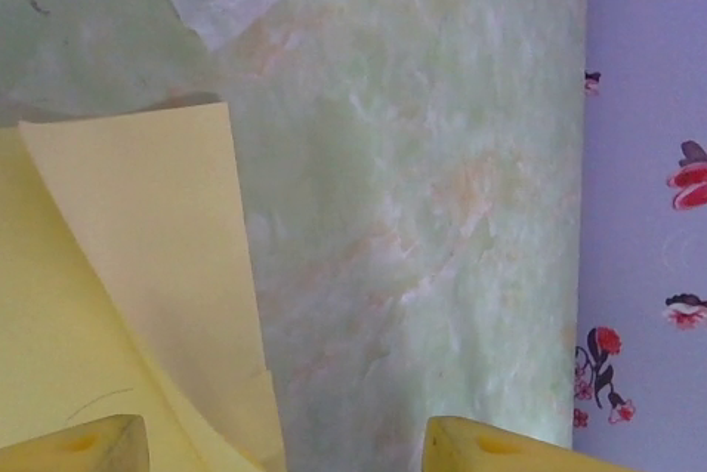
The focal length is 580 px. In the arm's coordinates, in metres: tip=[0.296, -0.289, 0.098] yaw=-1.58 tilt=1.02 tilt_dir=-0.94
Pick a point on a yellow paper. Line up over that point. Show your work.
Yellow paper: at (59, 361)
Spot straight below the gripper: (24, 348)
Error right in the picture ≈ 0.010 m
Error up in the picture ≈ -0.005 m
Picture right, in the arm's axes = (cos(yaw), sin(yaw)) = (cos(-1.58), sin(-1.58)) = (-0.009, -1.000)
Picture up, in the arm's axes = (-sin(yaw), cos(yaw)) = (1.000, -0.009)
Move = error right × picture right + error up × picture up = 0.010 × (-0.009, -1.000) + (-0.005) × (1.000, -0.009) = (-0.005, -0.010) m
New position = tip + move = (0.296, -0.289) + (-0.005, -0.010) = (0.291, -0.299) m
Length of the move = √((-0.005)² + (-0.010)²) = 0.011 m
Lined up already (within 0.02 m)? 0.011 < 0.02, so yes
